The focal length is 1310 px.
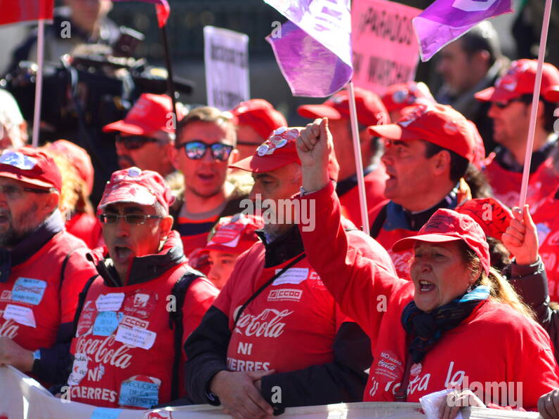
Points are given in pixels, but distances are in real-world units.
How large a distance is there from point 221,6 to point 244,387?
409 inches

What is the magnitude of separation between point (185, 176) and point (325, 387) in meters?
2.46

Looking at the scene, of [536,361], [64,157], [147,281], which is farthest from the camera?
[64,157]

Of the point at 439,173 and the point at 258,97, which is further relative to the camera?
the point at 258,97

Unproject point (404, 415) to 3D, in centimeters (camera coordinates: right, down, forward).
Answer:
(45, 74, 470)

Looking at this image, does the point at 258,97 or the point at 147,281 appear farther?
the point at 258,97

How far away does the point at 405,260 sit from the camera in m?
5.95

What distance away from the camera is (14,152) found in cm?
634

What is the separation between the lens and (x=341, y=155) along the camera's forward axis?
7.38 meters

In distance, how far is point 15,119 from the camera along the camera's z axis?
27.1 feet

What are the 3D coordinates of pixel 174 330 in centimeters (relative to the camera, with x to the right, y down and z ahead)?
(-45, 52, 560)

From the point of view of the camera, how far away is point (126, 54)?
30.2ft

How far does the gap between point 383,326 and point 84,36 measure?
21.9ft

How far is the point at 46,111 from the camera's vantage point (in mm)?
8980

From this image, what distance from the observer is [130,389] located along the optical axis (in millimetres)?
5574

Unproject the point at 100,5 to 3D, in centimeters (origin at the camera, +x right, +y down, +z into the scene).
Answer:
(-147, -167, 1078)

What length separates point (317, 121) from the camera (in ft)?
16.5

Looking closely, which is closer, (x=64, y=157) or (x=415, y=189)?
(x=415, y=189)

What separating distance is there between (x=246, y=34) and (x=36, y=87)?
23.1 ft

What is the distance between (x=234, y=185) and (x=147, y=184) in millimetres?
1475

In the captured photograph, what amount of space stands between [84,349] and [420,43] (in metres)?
1.95

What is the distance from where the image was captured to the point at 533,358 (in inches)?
182

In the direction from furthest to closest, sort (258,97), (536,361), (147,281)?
(258,97)
(147,281)
(536,361)
